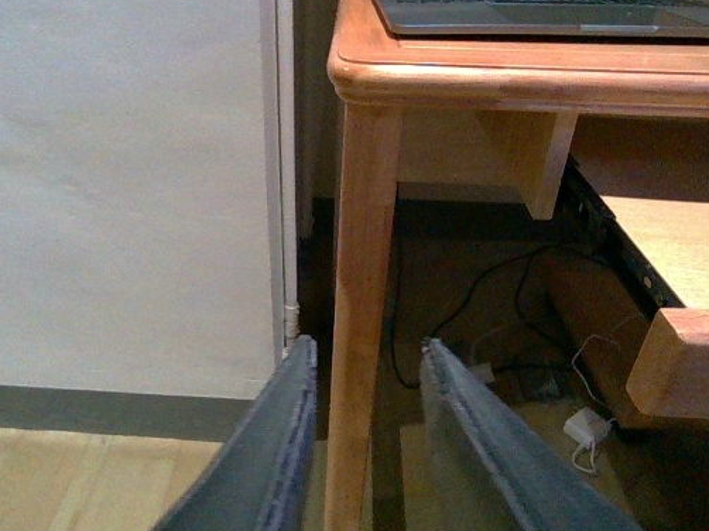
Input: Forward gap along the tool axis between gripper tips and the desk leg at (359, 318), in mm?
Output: 281 millimetres
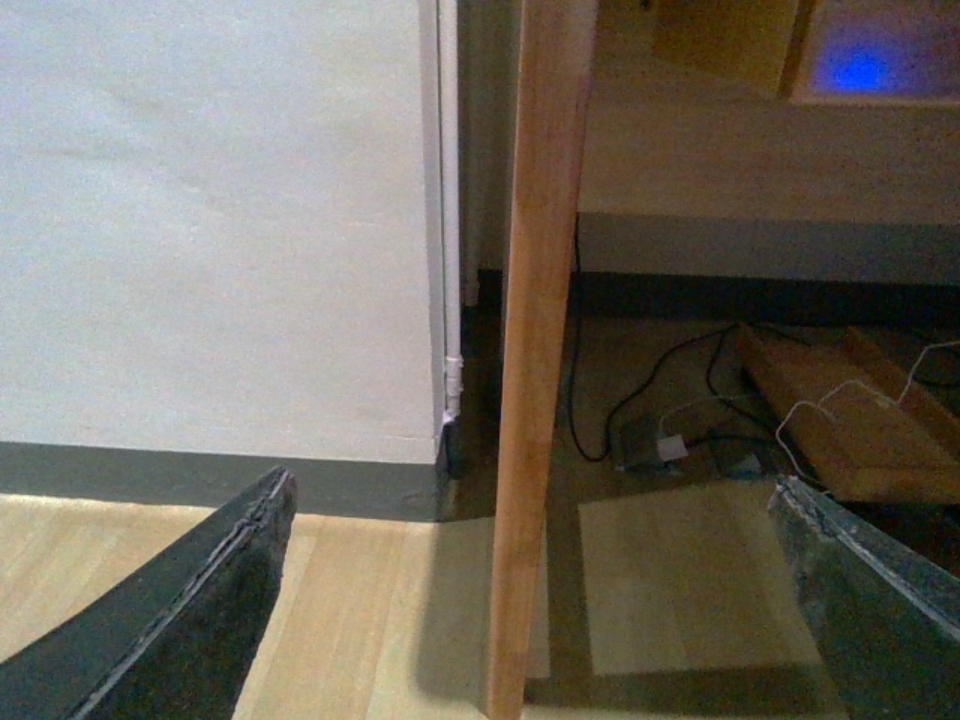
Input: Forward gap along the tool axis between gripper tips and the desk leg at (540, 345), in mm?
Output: 276 millimetres
